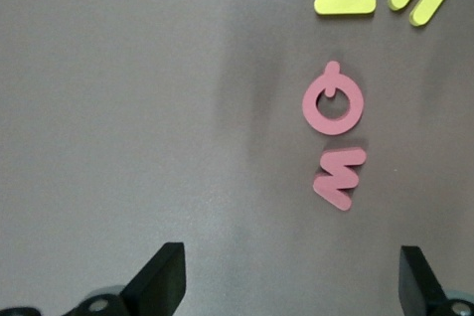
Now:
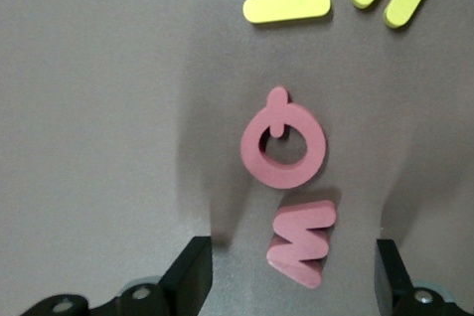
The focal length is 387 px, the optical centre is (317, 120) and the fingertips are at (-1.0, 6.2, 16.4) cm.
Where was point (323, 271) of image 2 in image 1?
[353, 197]
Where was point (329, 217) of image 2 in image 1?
[361, 157]
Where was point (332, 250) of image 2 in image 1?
[360, 183]
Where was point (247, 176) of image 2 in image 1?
[305, 123]
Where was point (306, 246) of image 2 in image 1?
[342, 178]
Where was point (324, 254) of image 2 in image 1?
[355, 185]
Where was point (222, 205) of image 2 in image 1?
[282, 144]
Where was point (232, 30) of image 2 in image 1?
[302, 18]
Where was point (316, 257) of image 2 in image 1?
[349, 187]
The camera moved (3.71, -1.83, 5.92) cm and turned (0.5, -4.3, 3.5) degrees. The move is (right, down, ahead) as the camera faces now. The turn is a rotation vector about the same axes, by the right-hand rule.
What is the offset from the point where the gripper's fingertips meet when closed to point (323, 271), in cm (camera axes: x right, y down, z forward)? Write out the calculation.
Match in image 1: (353, 197)
Lens distortion: small
With the camera's turn undone = (353, 197) rotated by (-0.5, 4.3, -3.5) degrees = (387, 198)
Parallax in y = 198 - 271 = -73 px
Pixels from centre = 198 - 120 = 78 px
Depth = (focal length * move down - pixels from centre * move ahead) / parallax = (387 * (-1.83) - 78 * 5.92) / (-73) = (-708.21 - 461.76) / (-73) = -1169.97 / (-73) = 16.0 cm
Right of the camera = (x - centre x) * depth / focal length = (323 - 317) * 16.0 / 387 = 0.2 cm
Down from the camera = (y - centre y) * depth / focal length = (271 - 120) * 16.0 / 387 = 6.2 cm
From the fingertips = (right, down, depth) - fingertips = (0.2, 6.2, 16.0) - (-1.0, 6.2, 16.4) = (1.2, 0.0, -0.4) cm
Between the fingers? yes
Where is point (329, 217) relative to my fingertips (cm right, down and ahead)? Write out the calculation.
Match in image 1: (361, 157)
Lens distortion: small
With the camera's turn undone = (361, 157) rotated by (-0.5, 4.3, -3.5) degrees = (393, 157)
Parallax in x = 393 - 329 = 64 px
Pixels from centre = 393 - 317 = 76 px
Depth = (focal length * move right - pixels from centre * move ahead) / parallax = (387 * 3.71 - 76 * 5.92) / 64 = (1435.77 - 449.92) / 64 = 985.85 / 64 = 15.4 cm
Right of the camera = (x - centre x) * depth / focal length = (329 - 317) * 15.4 / 387 = 0.5 cm
Down from the camera = (y - centre y) * depth / focal length = (217 - 120) * 15.4 / 387 = 3.9 cm
From the fingertips = (right, down, depth) - fingertips = (0.5, 3.9, 15.4) - (-1.0, 6.2, 16.4) = (1.5, -2.3, -1.0) cm
Between the fingers? no
